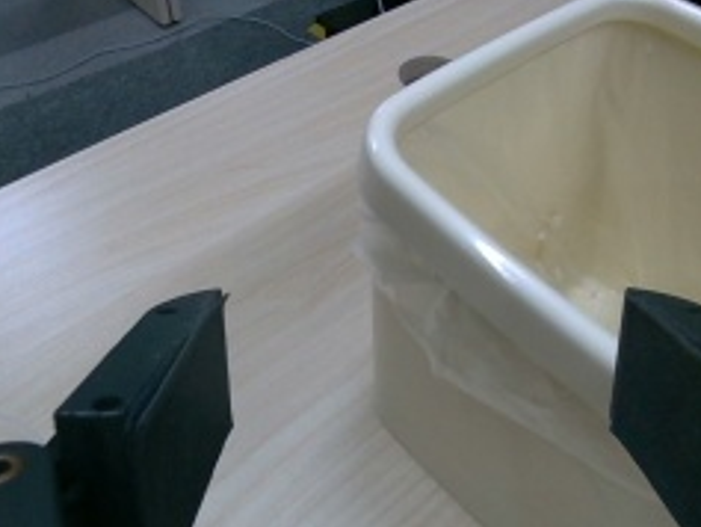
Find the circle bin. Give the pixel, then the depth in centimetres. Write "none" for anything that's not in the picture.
none
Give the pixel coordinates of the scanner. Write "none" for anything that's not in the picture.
none
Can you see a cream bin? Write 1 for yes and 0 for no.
1
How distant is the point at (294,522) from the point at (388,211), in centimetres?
15.1 cm
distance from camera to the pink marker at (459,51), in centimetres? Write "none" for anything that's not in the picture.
none
